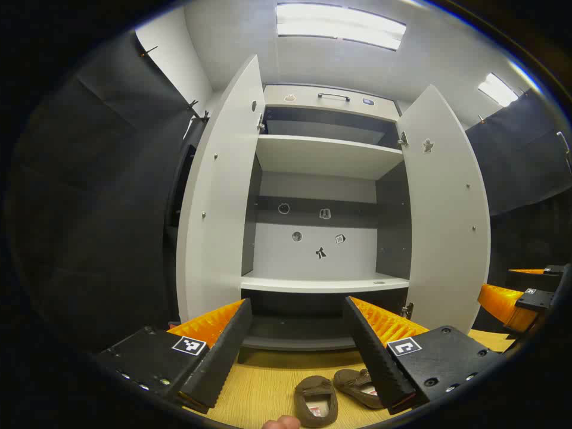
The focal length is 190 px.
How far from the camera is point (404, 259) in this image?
0.470 metres

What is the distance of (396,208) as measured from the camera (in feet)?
1.791

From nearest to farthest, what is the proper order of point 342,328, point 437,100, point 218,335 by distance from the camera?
1. point 218,335
2. point 437,100
3. point 342,328

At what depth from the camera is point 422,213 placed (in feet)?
1.290

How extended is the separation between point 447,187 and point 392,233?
304mm

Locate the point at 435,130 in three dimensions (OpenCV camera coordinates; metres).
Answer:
(0.351, -0.234, 0.308)

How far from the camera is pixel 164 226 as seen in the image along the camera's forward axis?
2.685ft

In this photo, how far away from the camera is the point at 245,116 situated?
37.8 centimetres

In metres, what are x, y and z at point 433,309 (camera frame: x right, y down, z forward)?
(0.328, 0.247, 0.282)

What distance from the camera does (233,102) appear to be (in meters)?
0.292

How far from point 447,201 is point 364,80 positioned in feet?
6.568

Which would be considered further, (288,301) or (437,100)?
(288,301)

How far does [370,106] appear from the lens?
1.810 ft

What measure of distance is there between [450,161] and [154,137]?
114.6 cm

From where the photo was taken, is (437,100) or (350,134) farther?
(350,134)

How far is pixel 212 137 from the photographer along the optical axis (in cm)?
24.5

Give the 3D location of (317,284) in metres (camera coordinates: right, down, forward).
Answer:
(0.081, 0.210, 0.467)

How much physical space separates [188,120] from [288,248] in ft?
3.681

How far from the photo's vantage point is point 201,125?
1107 millimetres

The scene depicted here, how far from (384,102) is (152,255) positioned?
1.238 metres

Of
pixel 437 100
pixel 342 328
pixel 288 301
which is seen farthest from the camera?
pixel 288 301

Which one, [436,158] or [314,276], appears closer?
[436,158]

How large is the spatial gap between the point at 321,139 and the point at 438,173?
34.3 cm
